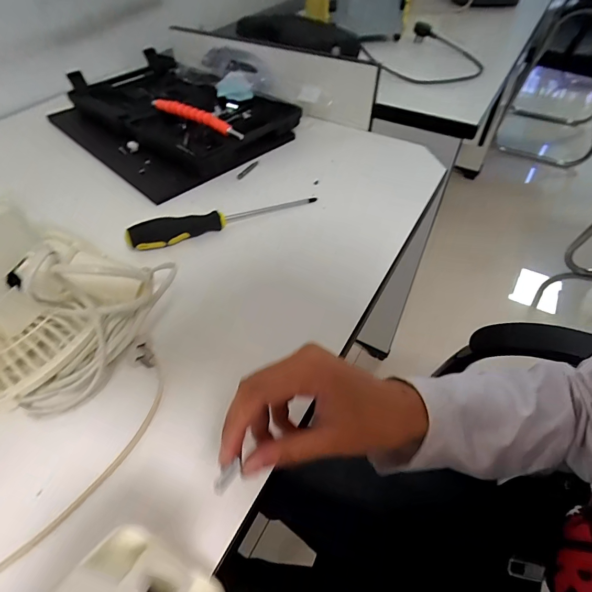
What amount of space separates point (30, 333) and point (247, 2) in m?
1.065

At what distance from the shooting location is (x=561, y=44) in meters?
1.408

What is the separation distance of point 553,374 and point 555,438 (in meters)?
0.056

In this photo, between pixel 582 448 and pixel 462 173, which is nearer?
pixel 582 448

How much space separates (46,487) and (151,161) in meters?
0.407

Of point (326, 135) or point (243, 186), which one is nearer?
point (243, 186)

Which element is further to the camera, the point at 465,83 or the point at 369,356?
the point at 369,356

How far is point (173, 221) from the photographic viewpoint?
412 mm

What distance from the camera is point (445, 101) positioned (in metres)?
0.784

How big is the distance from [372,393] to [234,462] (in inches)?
3.55

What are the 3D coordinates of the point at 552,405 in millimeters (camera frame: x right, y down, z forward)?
(202, 86, 289)

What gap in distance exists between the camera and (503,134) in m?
2.115

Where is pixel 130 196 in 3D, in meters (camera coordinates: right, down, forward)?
(-0.212, -0.128, 0.474)

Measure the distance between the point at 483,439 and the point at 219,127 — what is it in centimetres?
47.2

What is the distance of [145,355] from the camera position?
0.300m

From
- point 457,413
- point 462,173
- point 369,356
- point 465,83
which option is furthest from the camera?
point 462,173

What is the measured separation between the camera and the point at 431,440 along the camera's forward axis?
25.1 cm

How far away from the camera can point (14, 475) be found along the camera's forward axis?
10.09 inches

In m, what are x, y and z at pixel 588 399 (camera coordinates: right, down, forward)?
(0.224, 0.080, 0.282)

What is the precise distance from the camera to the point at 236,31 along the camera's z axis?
76.8 cm

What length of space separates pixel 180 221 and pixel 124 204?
0.102m

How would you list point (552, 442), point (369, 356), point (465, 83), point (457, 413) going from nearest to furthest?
1. point (457, 413)
2. point (552, 442)
3. point (465, 83)
4. point (369, 356)

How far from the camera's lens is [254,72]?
0.591 m
